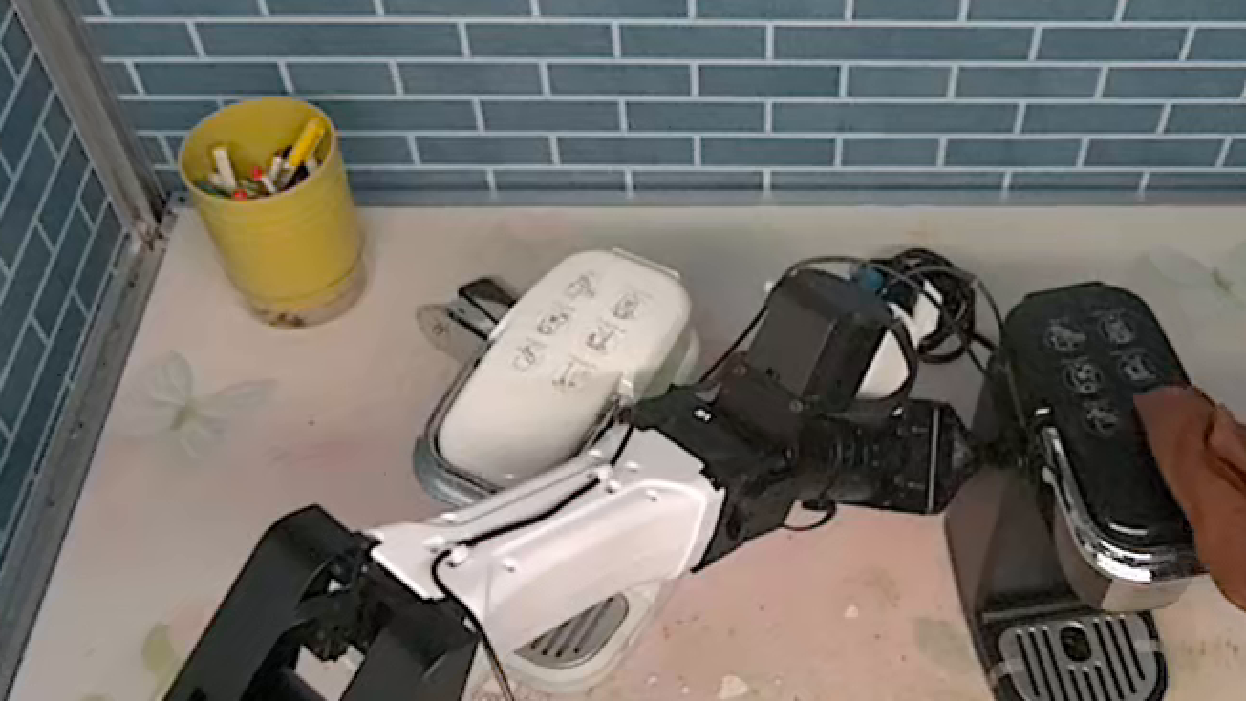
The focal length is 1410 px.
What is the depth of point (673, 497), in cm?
63.5
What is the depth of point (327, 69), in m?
1.168
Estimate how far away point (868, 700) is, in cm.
94.2
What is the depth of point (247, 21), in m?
1.123
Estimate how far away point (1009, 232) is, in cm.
123.3
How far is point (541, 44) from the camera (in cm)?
113.8
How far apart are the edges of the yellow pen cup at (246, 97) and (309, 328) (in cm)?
18.4
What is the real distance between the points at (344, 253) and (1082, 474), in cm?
61.7
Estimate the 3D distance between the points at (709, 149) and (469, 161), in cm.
21.6
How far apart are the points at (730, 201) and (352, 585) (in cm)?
79.6
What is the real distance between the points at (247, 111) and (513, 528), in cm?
63.8
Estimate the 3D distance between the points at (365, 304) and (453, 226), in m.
0.106
